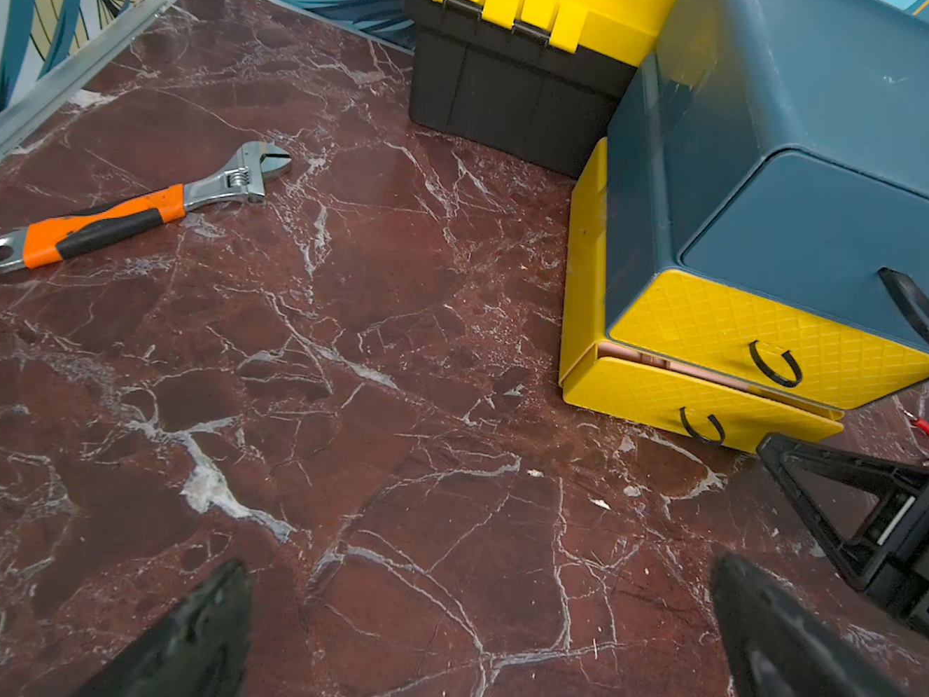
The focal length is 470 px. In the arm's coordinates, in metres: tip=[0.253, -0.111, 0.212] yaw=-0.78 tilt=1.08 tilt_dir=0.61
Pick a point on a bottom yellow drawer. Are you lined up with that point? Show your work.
Bottom yellow drawer: pixel (630, 390)
Where the gripper would land if it went straight down: (365, 616)
Error right in the picture: about 0.158 m
Error up in the picture: about 0.122 m
Picture right, in the arm's axes = (cos(yaw), sin(yaw)) = (cos(-0.78), sin(-0.78)) = (0.711, -0.703)
Picture up, in the arm's axes = (-sin(yaw), cos(yaw)) = (0.703, 0.711)
Move = error right * picture right + error up * picture up = 0.158 * (0.711, -0.703) + 0.122 * (0.703, 0.711) = (0.198, -0.024) m
Goal = tip + move = (0.253, -0.111) + (0.198, -0.024) = (0.451, -0.135) m
Distance to move = sqrt(0.198^2 + (-0.024)^2) = 0.199 m
Lined up (within 0.02 m)? 0.199 >= 0.02, so no
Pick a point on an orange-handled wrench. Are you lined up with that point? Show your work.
Orange-handled wrench: pixel (56, 238)
Where the gripper would land if it went straight down: (365, 616)
Error right in the picture: about -0.222 m
Error up in the picture: about 0.194 m
Picture right, in the arm's axes = (cos(yaw), sin(yaw)) = (cos(-0.78), sin(-0.78)) = (0.711, -0.703)
Picture up, in the arm's axes = (-sin(yaw), cos(yaw)) = (0.703, 0.711)
Move = error right * picture right + error up * picture up = -0.222 * (0.711, -0.703) + 0.194 * (0.703, 0.711) = (-0.021, 0.294) m
Goal = tip + move = (0.253, -0.111) + (-0.021, 0.294) = (0.232, 0.183) m
Distance to move = sqrt((-0.021)^2 + 0.294^2) = 0.295 m
Lined up (within 0.02 m)? 0.295 >= 0.02, so no
